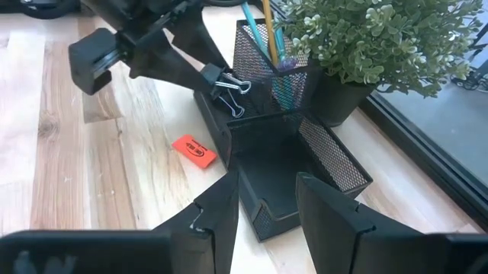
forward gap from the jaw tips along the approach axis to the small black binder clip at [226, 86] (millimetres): 192
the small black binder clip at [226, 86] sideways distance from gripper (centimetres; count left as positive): 3.2
